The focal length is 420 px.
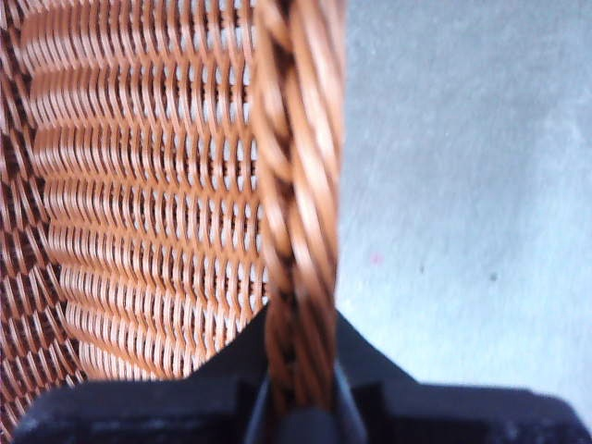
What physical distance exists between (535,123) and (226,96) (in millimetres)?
253

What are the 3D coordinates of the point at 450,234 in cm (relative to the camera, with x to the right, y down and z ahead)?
(11.7, 1.1, 33.3)

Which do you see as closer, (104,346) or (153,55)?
(153,55)

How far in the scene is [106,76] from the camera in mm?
198

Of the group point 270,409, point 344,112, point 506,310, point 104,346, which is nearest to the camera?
point 270,409

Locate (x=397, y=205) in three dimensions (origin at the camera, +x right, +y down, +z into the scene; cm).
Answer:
(7.7, -1.2, 34.3)

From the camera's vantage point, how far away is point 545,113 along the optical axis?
315 mm

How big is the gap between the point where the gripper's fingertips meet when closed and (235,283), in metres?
0.055

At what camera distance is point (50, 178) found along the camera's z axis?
0.743 feet

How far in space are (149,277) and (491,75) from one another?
0.944 ft

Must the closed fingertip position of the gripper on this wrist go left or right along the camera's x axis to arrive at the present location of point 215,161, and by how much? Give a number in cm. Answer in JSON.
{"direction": "left", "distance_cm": 3.8}

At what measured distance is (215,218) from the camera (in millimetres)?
182

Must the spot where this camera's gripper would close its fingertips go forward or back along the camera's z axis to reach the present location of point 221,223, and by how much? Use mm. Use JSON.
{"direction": "forward", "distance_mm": 48}

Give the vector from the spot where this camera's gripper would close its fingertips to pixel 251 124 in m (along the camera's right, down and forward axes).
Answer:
(-0.021, -0.065, 0.035)

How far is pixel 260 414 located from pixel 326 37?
67 mm

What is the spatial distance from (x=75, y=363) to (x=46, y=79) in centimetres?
15.7

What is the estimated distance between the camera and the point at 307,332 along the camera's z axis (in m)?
0.082

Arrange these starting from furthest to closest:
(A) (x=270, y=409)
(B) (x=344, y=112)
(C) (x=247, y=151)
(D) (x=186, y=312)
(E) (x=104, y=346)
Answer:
(B) (x=344, y=112)
(E) (x=104, y=346)
(D) (x=186, y=312)
(C) (x=247, y=151)
(A) (x=270, y=409)

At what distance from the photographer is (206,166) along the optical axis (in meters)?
0.181

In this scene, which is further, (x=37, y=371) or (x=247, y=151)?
(x=37, y=371)

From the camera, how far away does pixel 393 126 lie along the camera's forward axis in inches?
13.50

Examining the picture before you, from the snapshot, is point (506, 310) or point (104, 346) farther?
point (506, 310)

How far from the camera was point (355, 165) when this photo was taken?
35.1 cm

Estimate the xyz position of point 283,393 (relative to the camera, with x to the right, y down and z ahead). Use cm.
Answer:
(-0.4, 3.5, 8.5)

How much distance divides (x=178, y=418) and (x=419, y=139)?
31.9 centimetres

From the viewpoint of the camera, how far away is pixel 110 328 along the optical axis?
0.717 feet

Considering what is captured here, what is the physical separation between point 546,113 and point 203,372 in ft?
1.077
